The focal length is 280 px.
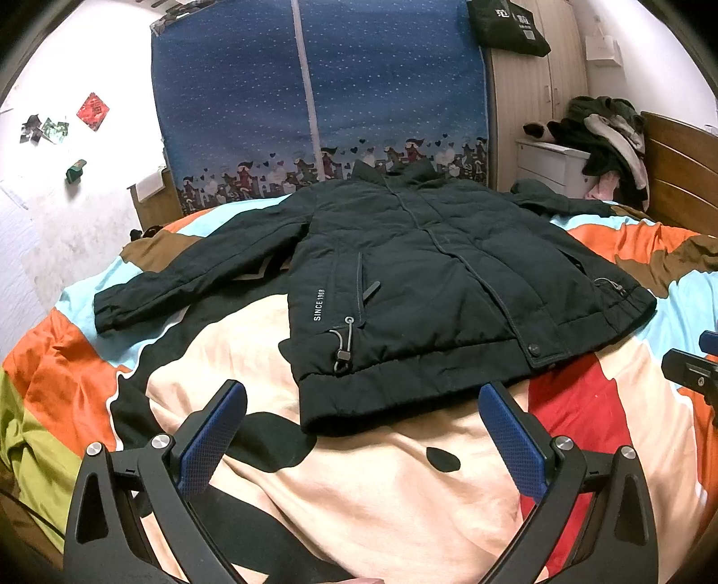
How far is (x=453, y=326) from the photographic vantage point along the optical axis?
0.25 metres

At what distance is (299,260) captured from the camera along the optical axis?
0.43 m

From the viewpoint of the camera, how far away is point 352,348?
23.8 centimetres

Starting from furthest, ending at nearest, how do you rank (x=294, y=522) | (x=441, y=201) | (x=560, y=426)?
(x=441, y=201), (x=560, y=426), (x=294, y=522)

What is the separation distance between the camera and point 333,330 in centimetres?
25.6

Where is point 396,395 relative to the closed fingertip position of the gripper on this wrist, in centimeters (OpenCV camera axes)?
(2.8, 3.9, 8.1)

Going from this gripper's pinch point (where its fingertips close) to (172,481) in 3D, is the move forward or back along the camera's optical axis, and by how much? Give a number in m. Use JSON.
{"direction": "back", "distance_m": 0.082}

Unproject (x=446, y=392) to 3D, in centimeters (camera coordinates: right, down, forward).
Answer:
(7.0, 7.4, 21.3)

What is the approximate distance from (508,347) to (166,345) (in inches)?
17.38

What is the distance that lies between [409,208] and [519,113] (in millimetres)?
1091

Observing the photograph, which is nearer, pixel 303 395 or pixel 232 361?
pixel 303 395

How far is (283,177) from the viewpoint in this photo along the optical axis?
42.64 inches

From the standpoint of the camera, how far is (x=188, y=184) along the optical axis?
110.9 centimetres

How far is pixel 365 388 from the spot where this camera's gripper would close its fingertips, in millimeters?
91

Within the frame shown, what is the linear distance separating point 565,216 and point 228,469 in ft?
2.66

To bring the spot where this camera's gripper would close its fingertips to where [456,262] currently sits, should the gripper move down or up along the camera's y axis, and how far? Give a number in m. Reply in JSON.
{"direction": "up", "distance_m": 0.088}

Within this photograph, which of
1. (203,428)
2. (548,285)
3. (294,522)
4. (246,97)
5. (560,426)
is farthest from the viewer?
(246,97)

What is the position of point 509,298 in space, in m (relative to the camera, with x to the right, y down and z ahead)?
(0.162, -0.005, 0.273)

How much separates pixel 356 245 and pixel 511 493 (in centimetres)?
40.4

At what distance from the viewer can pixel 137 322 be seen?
355 millimetres

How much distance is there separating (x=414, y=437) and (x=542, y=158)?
1.24 m

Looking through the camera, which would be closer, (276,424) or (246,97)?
(276,424)

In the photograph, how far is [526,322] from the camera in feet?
0.82

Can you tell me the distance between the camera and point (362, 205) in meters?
0.56

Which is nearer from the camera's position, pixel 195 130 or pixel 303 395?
pixel 303 395

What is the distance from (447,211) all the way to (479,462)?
48.0 centimetres

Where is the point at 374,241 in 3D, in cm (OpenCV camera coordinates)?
(2.1, -10.1, 45.8)
